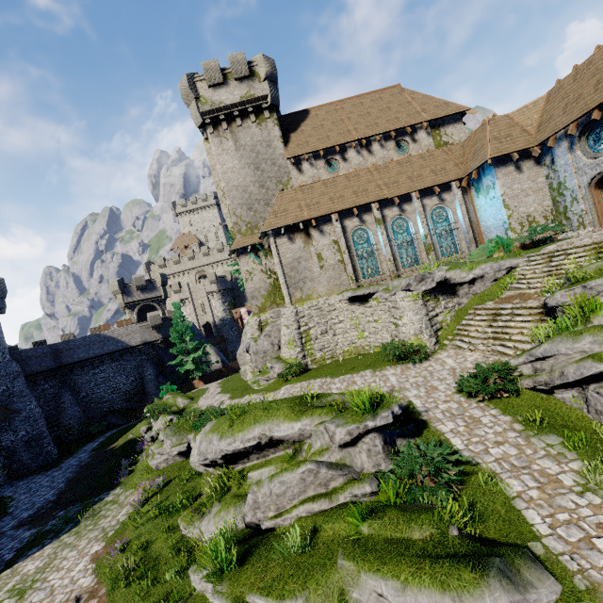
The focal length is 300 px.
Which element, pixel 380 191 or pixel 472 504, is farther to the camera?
pixel 380 191

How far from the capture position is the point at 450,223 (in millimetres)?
21859

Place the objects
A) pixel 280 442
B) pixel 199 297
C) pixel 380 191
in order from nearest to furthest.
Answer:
pixel 280 442, pixel 380 191, pixel 199 297

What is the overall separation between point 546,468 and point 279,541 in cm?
634

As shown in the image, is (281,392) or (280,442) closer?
(280,442)

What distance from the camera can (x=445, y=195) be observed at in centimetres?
2208

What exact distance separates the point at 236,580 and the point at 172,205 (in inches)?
3047

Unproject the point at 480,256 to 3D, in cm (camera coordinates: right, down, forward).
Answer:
(1240, -309, 2083)

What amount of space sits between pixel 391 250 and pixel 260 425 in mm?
16041

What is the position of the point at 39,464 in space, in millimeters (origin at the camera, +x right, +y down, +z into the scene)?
(-22533, 14038, 25891)

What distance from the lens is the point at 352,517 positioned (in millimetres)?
6457

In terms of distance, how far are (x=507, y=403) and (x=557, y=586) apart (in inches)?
232

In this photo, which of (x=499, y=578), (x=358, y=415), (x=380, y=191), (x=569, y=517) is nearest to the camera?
(x=499, y=578)

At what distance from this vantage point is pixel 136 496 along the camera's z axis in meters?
15.1

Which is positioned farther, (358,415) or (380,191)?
(380,191)

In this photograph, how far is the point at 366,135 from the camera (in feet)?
80.7

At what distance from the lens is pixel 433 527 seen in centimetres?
546

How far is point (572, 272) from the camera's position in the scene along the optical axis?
10.6 meters

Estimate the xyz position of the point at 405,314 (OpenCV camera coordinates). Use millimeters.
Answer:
(5746, 702, 16641)

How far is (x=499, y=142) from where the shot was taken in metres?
19.2

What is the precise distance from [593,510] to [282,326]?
56.9ft

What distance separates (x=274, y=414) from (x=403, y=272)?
49.8 ft

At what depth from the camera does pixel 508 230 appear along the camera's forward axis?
19.3 metres
